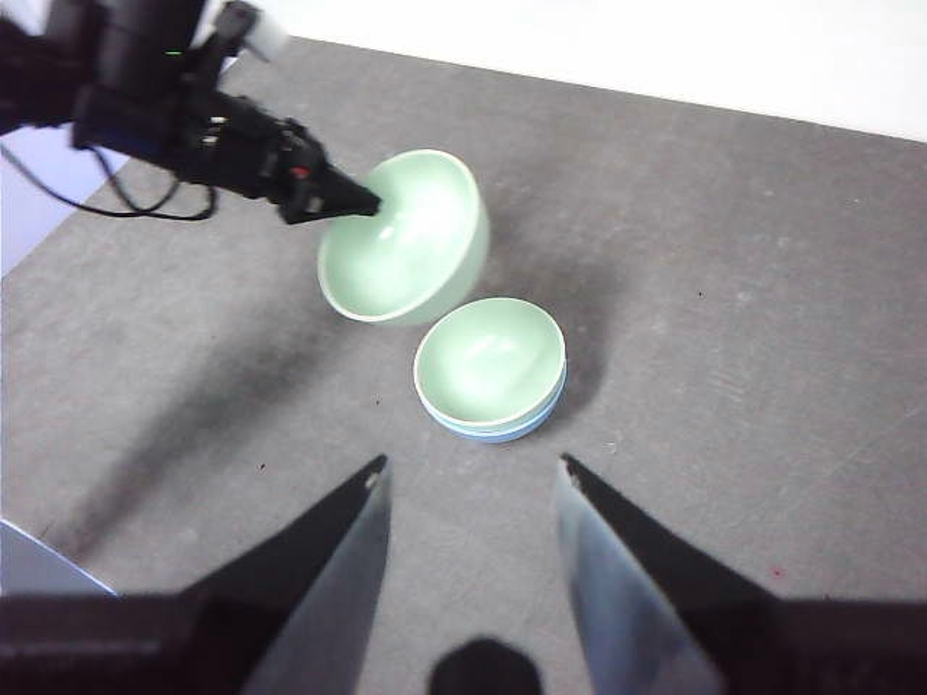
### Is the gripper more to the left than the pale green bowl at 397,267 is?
No

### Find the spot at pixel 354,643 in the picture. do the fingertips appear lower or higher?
Higher

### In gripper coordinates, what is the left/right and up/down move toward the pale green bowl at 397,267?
Left: 2.6 in, then down: 2.7 in

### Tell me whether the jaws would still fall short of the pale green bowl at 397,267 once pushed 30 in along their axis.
No

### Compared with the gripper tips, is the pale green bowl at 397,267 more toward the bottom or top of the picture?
Top

